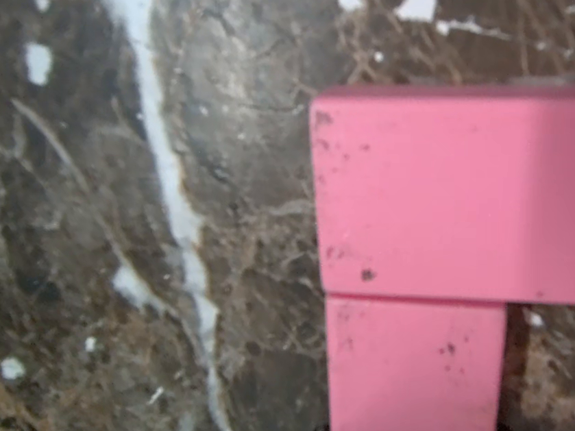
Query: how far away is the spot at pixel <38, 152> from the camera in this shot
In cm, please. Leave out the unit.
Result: 9.8
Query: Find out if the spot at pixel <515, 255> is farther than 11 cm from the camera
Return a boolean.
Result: false
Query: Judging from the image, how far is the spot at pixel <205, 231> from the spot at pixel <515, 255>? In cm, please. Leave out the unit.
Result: 5.7
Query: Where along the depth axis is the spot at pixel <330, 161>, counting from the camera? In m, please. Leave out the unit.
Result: 0.065
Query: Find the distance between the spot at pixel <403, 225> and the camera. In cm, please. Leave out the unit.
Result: 6.4
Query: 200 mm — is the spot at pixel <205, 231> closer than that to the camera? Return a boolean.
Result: true
